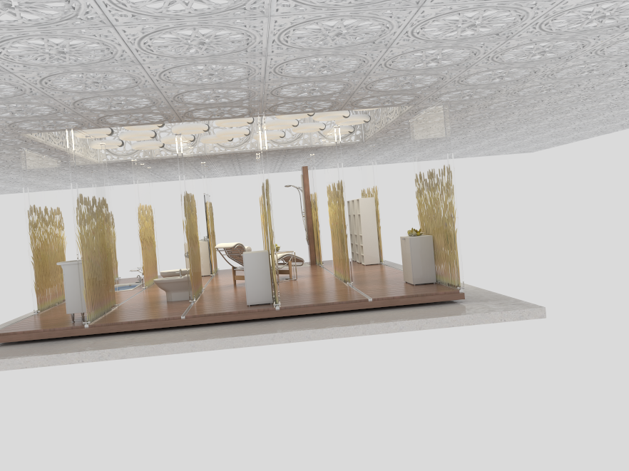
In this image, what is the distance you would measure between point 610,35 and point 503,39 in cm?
119

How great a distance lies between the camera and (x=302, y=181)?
50.6 feet

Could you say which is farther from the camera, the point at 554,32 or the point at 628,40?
the point at 628,40

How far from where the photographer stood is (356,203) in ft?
46.4

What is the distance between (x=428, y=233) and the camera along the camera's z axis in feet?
32.3

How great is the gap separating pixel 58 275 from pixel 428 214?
6445 mm

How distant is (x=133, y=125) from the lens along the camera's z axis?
31.4 feet

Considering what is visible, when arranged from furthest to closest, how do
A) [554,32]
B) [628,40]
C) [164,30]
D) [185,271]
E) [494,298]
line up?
[185,271] > [494,298] > [628,40] > [554,32] > [164,30]

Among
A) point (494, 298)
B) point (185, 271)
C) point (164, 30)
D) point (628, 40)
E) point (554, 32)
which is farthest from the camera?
point (185, 271)

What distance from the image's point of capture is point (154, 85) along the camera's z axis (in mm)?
7085

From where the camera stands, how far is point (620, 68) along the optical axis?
28.0 ft

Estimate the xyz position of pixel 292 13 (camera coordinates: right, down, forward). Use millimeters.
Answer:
(-174, -1771, 5014)

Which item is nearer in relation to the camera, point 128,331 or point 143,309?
point 128,331

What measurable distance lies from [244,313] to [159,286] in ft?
7.75

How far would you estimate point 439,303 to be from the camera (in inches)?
344

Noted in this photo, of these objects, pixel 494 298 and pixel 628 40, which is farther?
pixel 494 298

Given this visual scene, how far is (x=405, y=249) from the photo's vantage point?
987 cm

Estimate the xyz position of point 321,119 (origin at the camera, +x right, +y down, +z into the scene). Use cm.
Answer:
(13, -224, 1216)

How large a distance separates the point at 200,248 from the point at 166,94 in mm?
4071

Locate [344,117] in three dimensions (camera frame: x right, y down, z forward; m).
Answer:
(0.56, -2.26, 12.03)

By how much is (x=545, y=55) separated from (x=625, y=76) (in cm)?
256

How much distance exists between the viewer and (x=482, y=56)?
23.3 feet

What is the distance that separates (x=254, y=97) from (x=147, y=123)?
7.21ft
